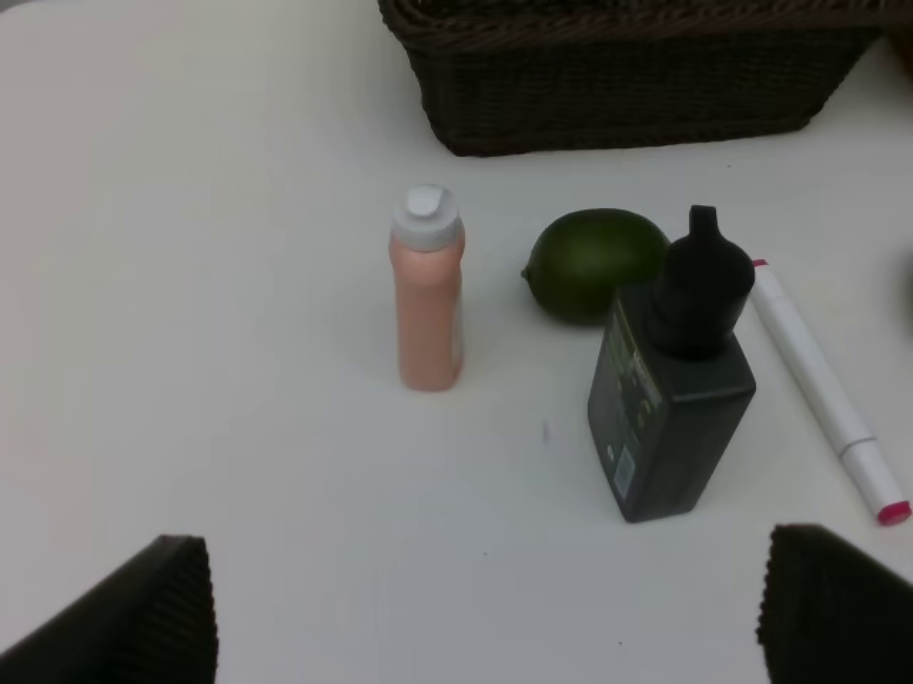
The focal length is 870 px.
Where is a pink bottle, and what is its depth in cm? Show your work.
Location: (428, 307)
Edge pixels: (394, 288), (461, 288)
Size in pixels = 461 − 394 = 67 px
Real size ≈ 3.0 cm
Depth = focal length × real size ÷ size in pixels = 870 × 3.0 ÷ 67 = 39.0 cm
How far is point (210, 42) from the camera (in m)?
0.61
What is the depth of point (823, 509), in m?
0.40
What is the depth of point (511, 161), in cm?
54.3
